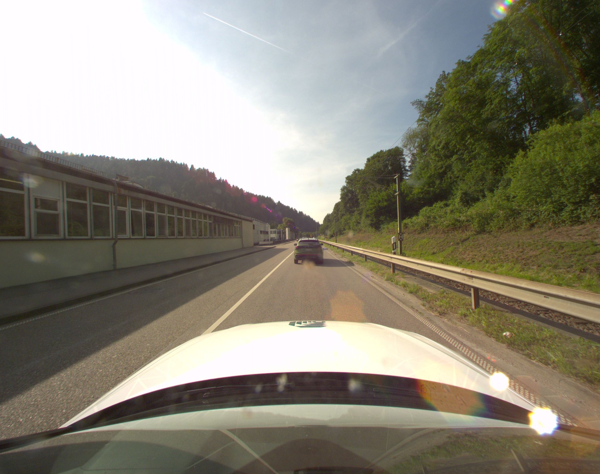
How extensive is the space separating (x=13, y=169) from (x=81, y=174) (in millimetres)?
2210

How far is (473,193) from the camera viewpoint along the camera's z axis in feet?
89.9

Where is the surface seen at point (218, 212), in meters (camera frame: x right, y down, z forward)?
(-8.76, -2.36, 22.90)

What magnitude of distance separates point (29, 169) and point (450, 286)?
522 inches

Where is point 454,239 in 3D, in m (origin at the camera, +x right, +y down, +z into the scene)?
(13.91, 0.32, 20.70)

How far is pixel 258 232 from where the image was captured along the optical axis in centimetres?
7212

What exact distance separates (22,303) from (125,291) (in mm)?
1859

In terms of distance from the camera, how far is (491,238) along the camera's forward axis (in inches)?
640

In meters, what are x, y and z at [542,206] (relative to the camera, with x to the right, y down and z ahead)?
(14.72, -1.77, 13.89)

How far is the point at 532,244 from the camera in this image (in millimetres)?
12306

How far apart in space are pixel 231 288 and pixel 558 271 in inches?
524

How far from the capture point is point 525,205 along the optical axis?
15.9 metres

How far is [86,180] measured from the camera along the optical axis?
9.06m

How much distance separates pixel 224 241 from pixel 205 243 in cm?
452

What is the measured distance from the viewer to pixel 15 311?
434cm

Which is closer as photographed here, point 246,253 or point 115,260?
point 115,260

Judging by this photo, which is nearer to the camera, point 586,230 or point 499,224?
point 586,230

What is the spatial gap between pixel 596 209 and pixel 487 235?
21.2ft

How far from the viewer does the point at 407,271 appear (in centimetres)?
980

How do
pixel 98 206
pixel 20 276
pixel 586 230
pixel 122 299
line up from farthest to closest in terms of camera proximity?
1. pixel 586 230
2. pixel 98 206
3. pixel 20 276
4. pixel 122 299

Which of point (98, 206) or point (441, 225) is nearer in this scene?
point (98, 206)

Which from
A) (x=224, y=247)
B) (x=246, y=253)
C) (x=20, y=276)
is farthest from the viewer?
(x=224, y=247)

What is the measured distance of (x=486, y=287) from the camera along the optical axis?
3754mm
